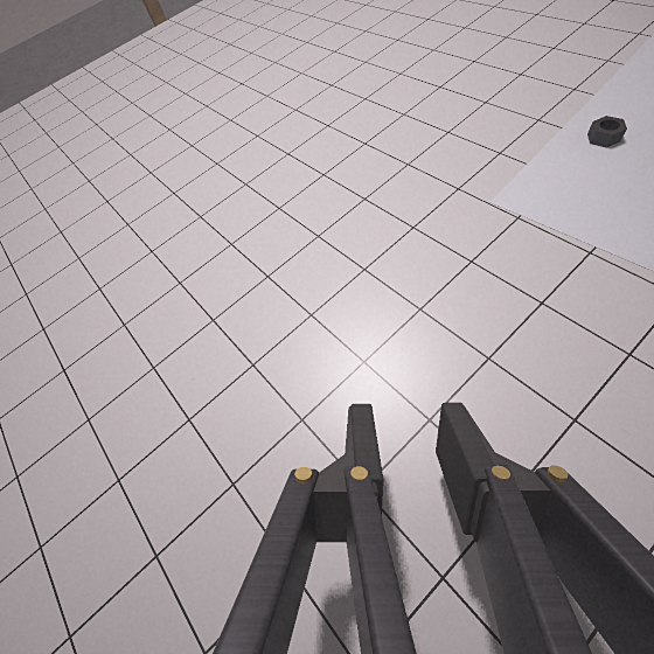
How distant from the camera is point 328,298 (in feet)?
0.671

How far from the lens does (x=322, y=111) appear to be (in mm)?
297

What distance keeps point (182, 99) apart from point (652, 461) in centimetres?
42.4

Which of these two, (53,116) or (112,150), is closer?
(112,150)

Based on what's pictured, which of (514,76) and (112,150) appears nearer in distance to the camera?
(514,76)

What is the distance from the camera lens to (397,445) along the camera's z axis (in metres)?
0.159

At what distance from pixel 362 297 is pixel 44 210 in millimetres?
275

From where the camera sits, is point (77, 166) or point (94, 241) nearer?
point (94, 241)

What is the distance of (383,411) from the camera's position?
168 mm

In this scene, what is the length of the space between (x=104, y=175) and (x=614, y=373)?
370 millimetres

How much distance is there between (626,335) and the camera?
16.5 centimetres

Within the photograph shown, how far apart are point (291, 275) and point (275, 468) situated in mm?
107

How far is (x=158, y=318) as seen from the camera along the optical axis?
0.220m

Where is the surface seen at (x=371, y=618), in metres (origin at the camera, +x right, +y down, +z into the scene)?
(0.008, 0.054, 0.069)

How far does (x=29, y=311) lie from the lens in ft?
0.797

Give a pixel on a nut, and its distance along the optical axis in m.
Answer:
(606, 131), 0.217 m

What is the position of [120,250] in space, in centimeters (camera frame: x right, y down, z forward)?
(-14.2, -5.3, 25.7)

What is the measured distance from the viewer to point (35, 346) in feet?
0.743
